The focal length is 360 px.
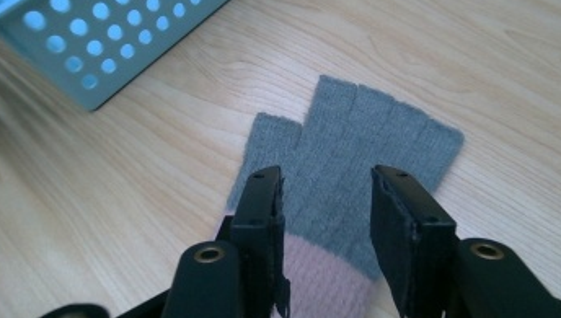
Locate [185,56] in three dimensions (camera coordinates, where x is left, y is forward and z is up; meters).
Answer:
(0.067, 0.256, 0.073)

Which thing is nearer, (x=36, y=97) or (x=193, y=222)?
(x=193, y=222)

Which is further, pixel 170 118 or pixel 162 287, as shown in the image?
pixel 170 118

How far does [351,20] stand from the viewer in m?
0.257

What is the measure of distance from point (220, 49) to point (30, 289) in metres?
0.184

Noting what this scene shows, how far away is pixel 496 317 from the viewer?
5.1 cm

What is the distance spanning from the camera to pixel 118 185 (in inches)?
8.44

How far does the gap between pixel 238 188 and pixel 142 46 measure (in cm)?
11.7

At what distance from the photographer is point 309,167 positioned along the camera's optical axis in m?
0.198

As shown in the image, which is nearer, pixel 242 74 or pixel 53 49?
pixel 53 49

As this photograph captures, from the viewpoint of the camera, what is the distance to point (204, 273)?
2.51 inches

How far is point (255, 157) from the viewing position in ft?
0.675

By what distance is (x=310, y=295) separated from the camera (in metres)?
0.167

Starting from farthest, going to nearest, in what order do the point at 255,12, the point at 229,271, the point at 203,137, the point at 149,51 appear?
the point at 255,12
the point at 149,51
the point at 203,137
the point at 229,271

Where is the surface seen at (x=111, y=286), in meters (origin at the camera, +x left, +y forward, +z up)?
(0.088, 0.187, -0.067)

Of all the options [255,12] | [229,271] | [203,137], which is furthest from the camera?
[255,12]

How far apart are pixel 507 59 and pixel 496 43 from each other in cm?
1.5

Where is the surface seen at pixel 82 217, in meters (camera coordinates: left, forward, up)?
(0.113, 0.207, -0.034)

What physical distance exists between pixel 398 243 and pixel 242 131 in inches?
6.22

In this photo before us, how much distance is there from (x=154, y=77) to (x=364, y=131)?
5.83 inches

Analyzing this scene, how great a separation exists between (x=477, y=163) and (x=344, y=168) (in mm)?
77

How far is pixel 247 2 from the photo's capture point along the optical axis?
0.275m

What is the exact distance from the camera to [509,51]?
230 millimetres
